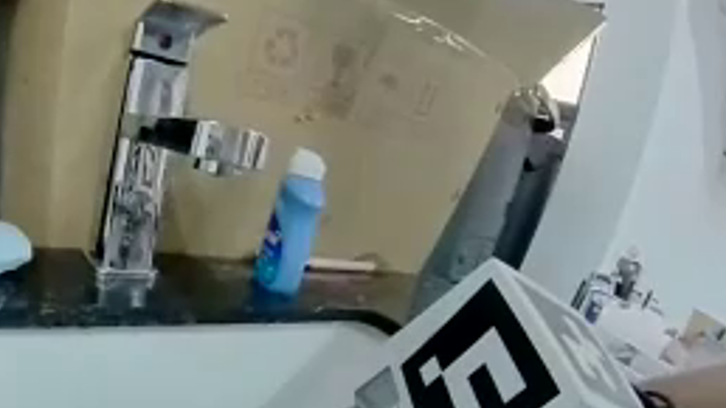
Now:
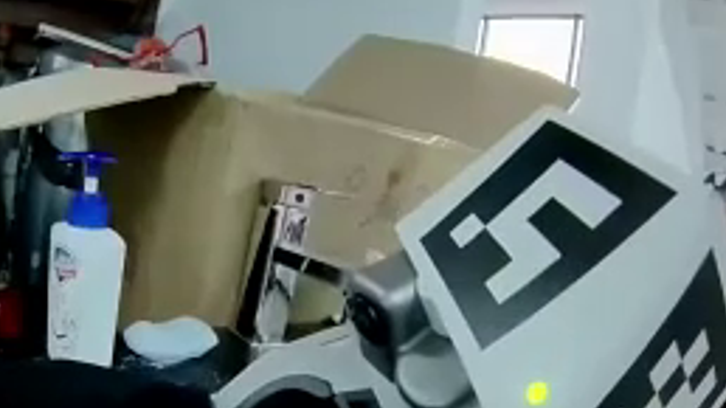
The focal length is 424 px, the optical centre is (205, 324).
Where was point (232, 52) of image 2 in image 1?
out of view
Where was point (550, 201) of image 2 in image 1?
moved
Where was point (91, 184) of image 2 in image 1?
out of view
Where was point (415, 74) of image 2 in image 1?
out of view
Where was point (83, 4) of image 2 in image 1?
out of view
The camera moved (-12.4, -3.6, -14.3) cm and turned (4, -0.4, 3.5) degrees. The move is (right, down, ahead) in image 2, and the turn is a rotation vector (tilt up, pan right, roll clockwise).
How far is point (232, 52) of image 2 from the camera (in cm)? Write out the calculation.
Same point in image 1: out of view, so can't triangulate
Depth ≈ 149.1 cm
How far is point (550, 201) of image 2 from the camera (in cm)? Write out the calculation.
Same point in image 1: it moved, so can't triangulate
Depth ≈ 8.1 cm
